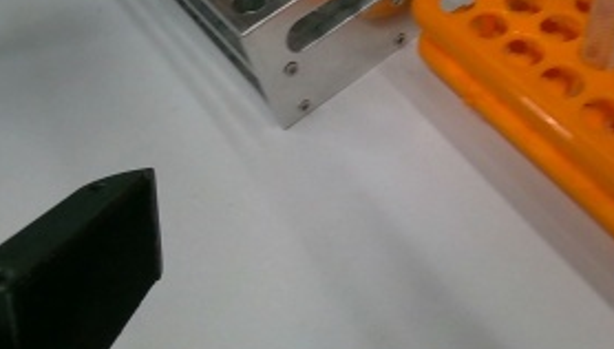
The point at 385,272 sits 22.0 cm from the camera.
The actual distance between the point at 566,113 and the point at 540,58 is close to 3.4 cm.
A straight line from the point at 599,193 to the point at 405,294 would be 9.2 cm long.
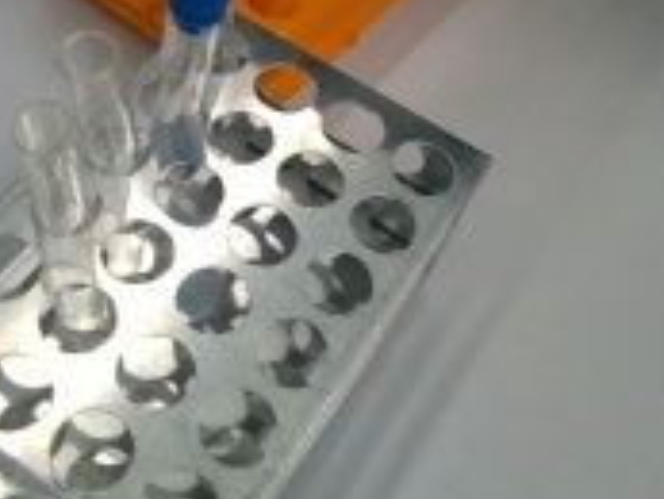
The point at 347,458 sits 27.1 cm from the camera.
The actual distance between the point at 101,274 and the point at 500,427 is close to 15.0 cm.
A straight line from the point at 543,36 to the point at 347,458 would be 21.9 cm long.
